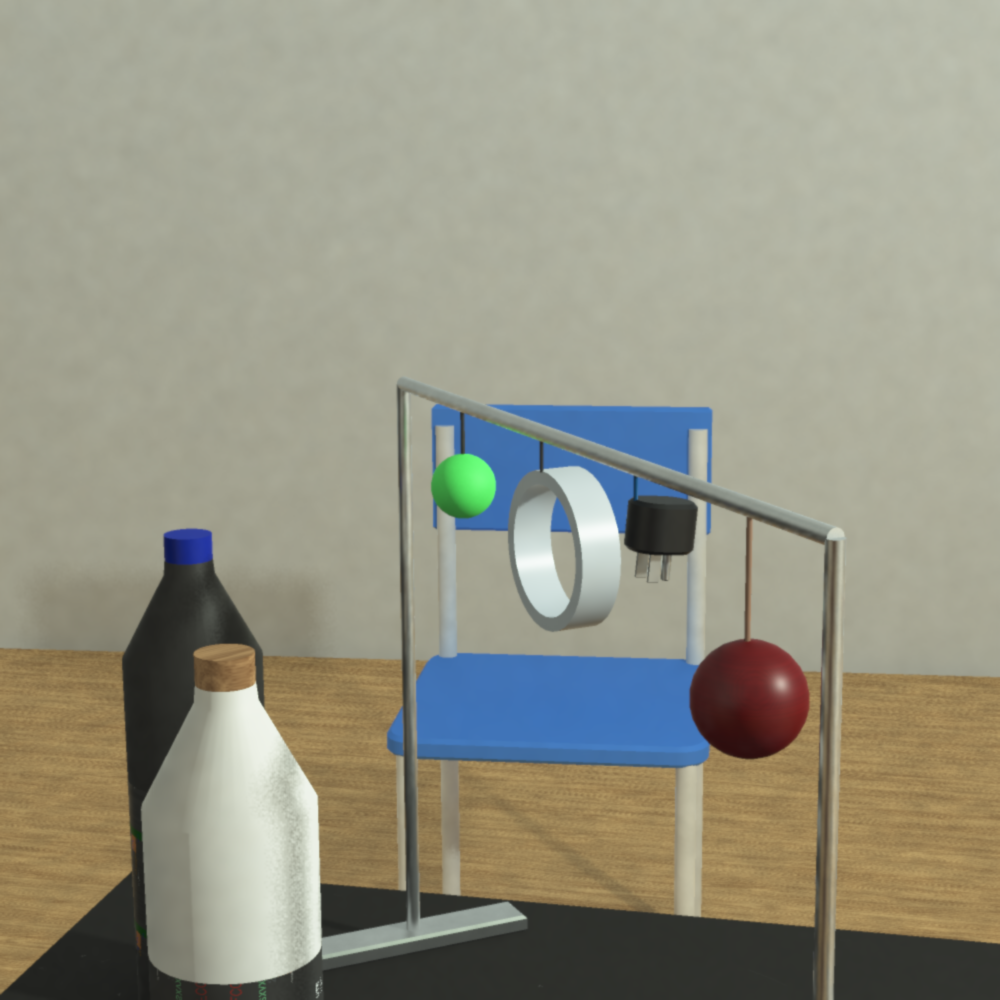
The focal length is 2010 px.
### Let me know how far beyond the bottle at pixel (231, 850) the spot at pixel (372, 951) sits along the viewing direction. I need it in cm. Tell me briefly.
Close to 39 cm.

### Q: distance between the spot at pixel (415, 883) and the spot at pixel (108, 267)? I need it in cm. Tell me briefly.
About 340 cm.

### The plug at pixel (659, 533) is how far from the camera? I need it in cm. Tell me briefly.
103 cm from the camera.

### How distant is the spot at pixel (430, 332) from the ball at pixel (463, 486)? I need it in cm. Tell me briefly.
approx 333 cm

### how far away is the ball at pixel (463, 486) from the camera in this shot
I need it in cm. Tell me briefly.
I'd say 122 cm.

